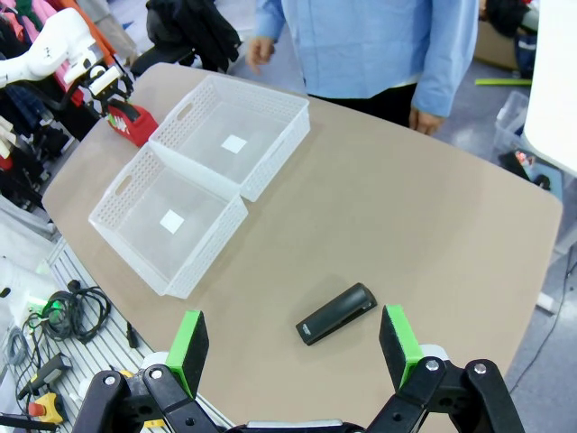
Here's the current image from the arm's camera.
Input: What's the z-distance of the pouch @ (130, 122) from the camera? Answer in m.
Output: About 0.703 meters.
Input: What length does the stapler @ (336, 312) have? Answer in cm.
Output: About 11.5 centimeters, I think.
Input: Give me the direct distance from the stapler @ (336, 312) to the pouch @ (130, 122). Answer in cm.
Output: Best guess: 63.9 centimeters.
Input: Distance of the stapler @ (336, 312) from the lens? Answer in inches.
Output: It's roughly 16.7 inches from the lens.
